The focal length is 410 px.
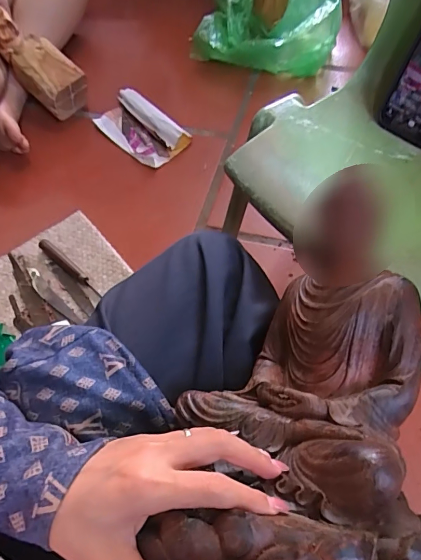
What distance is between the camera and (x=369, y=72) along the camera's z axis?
0.513 m

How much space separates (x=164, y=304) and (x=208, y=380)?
0.084 m

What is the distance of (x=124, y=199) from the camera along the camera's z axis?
0.827 m

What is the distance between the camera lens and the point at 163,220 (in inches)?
32.50

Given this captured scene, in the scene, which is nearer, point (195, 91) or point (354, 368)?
point (354, 368)

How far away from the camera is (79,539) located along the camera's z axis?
20.5 cm

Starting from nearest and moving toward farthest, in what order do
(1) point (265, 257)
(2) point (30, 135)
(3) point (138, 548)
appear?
(3) point (138, 548) → (1) point (265, 257) → (2) point (30, 135)

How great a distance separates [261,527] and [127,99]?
0.901 metres

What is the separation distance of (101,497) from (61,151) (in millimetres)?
804

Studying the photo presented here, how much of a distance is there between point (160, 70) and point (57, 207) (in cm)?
44.5

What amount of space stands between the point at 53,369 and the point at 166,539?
181 mm

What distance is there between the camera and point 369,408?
274mm

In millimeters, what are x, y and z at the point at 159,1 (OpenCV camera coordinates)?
(-128, -719, 1222)

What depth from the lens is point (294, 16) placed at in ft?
3.015

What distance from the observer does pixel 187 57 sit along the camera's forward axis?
3.239ft

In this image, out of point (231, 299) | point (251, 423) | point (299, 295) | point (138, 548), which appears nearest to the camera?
point (138, 548)

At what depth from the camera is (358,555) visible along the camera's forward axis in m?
0.187

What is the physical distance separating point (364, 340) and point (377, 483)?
0.120 meters

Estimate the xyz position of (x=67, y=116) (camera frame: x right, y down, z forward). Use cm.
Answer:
(-29.4, -32.8, 93.6)

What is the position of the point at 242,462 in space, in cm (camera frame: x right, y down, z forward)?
(1.9, 11.2, 23.4)

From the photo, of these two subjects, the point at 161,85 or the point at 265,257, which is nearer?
the point at 265,257

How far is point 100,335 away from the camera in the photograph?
0.365 meters

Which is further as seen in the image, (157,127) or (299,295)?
(157,127)
